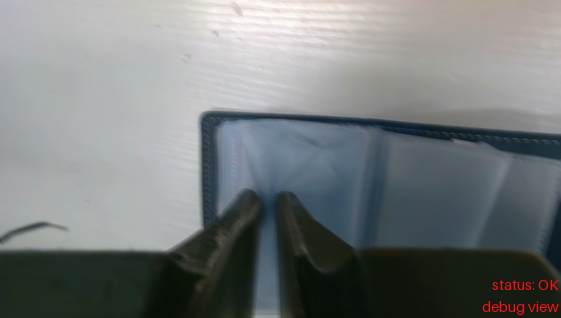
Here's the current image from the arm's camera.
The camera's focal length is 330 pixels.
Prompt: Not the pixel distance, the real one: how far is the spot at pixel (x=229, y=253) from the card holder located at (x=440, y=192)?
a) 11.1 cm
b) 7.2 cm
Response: a) 11.1 cm

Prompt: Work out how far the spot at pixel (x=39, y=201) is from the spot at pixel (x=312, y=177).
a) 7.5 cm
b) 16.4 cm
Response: b) 16.4 cm

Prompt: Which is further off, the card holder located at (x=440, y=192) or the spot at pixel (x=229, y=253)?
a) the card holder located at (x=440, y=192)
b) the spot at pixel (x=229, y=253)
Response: a) the card holder located at (x=440, y=192)

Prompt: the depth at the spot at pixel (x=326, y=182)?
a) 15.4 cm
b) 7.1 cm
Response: a) 15.4 cm

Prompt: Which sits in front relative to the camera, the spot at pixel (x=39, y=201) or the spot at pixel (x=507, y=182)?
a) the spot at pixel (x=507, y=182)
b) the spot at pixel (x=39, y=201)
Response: a) the spot at pixel (x=507, y=182)

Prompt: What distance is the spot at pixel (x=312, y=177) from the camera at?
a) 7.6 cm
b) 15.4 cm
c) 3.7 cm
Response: b) 15.4 cm

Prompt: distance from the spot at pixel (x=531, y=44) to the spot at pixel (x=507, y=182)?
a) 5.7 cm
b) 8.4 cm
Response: a) 5.7 cm

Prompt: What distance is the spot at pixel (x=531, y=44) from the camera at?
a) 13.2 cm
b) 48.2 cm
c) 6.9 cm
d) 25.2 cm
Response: a) 13.2 cm

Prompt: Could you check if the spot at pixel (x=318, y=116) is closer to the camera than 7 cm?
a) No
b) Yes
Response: a) No

